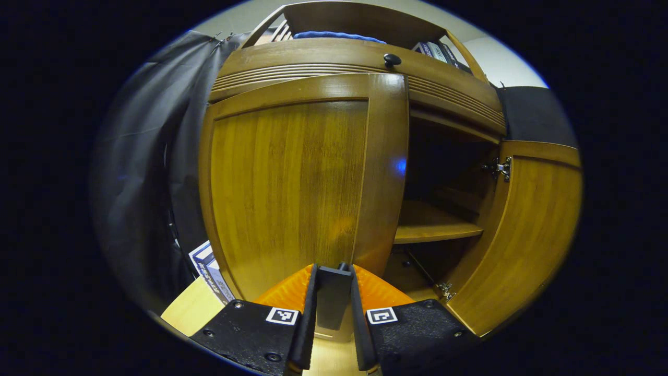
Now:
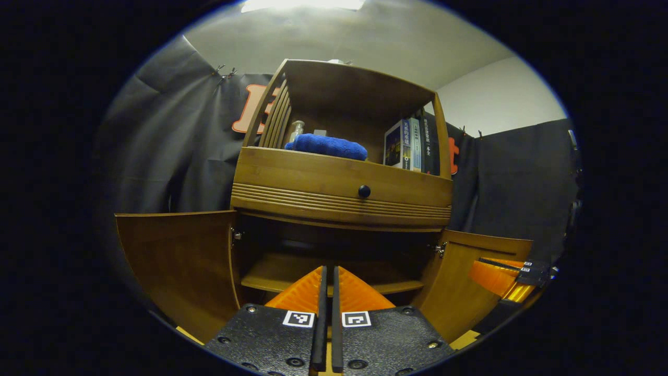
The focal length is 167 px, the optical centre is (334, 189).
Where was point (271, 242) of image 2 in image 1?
hidden
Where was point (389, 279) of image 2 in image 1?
[436, 221]
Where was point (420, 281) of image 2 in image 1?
[477, 224]
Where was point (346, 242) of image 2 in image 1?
hidden
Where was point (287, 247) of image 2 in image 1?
hidden
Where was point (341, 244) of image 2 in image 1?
hidden
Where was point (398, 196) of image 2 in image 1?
[439, 80]
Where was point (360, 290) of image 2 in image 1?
on the gripper
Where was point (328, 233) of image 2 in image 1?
hidden
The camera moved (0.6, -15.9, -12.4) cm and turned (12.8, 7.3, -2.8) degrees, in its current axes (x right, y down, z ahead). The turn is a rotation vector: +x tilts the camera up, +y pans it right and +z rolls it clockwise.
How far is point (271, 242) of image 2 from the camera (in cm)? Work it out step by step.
Match in image 1: hidden, so can't triangulate
Depth by eye ≈ 60.9 cm
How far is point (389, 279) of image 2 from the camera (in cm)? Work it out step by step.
Match in image 1: (436, 221)
Lens distortion: too large to triangulate
Depth by eye ≈ 42.9 cm
